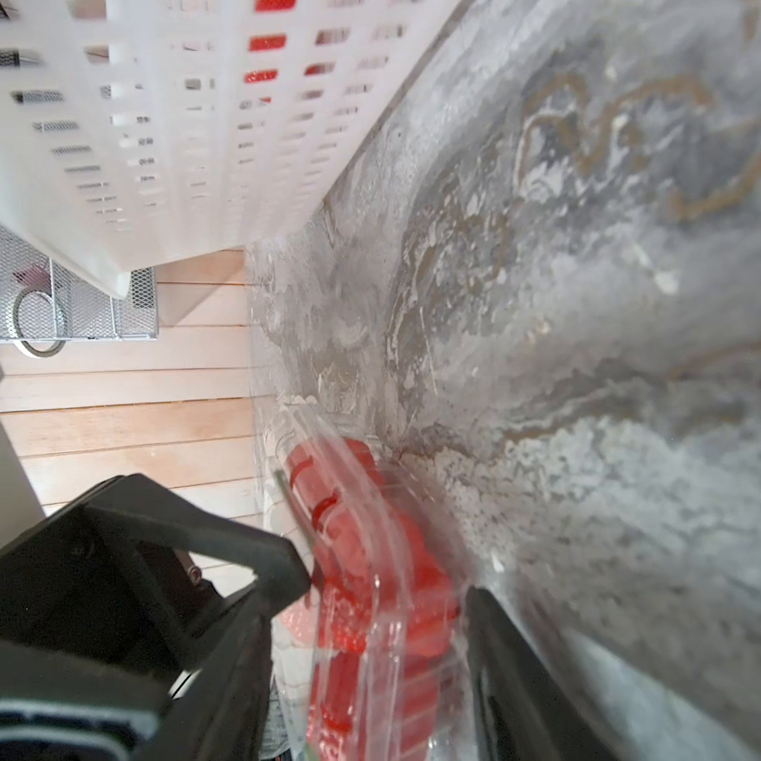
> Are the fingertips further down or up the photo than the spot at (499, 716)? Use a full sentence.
In the photo, the fingertips appear further up.
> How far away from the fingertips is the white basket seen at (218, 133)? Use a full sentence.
The white basket seen at (218, 133) sits 12.5 cm from the gripper's fingertips.
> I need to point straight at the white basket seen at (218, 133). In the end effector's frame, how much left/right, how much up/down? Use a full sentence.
It's 4.5 cm left and 9.1 cm up in the gripper's frame.
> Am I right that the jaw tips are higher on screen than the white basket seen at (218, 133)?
No.
